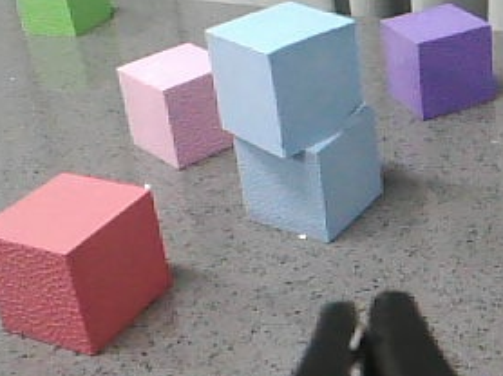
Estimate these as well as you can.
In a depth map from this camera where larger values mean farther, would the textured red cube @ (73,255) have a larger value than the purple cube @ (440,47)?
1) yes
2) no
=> 2
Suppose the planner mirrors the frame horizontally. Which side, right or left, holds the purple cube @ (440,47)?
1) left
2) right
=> 1
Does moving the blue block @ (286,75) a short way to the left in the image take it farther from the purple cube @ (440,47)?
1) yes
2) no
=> 1
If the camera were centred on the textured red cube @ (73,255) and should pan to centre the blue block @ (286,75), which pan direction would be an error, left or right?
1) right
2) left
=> 2
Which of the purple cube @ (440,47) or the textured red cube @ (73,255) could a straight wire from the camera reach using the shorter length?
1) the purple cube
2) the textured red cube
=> 2
